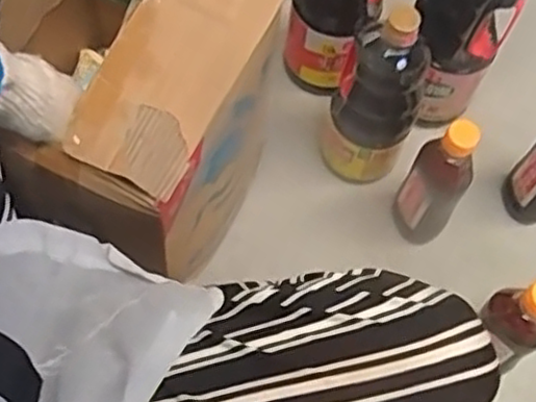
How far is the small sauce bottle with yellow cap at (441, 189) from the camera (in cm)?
82.4
